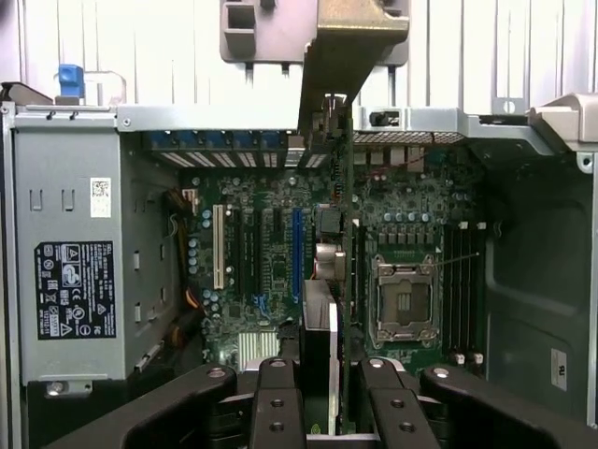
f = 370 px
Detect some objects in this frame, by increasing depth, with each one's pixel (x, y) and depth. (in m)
- gray plastic part: [57, 151]; 0.234 m
- blue connector: [70, 77]; 0.237 m
- gray plastic part: [573, 118]; 0.252 m
- white PCI slot: [219, 268]; 0.372 m
- blue connector: [260, 300]; 0.380 m
- black RAM slot: [257, 214]; 0.380 m
- blue PCIe slot: [297, 267]; 0.383 m
- black RAM slot: [237, 247]; 0.383 m
- green motherboard: [252, 238]; 0.385 m
- black RAM slot: [360, 296]; 0.392 m
- silver CPU socket: [405, 301]; 0.396 m
- black RAM slot: [466, 235]; 0.396 m
- black RAM slot: [456, 278]; 0.398 m
- gray plastic part: [281, 33]; 0.398 m
- black RAM slot: [447, 327]; 0.400 m
- black RAM slot: [476, 343]; 0.402 m

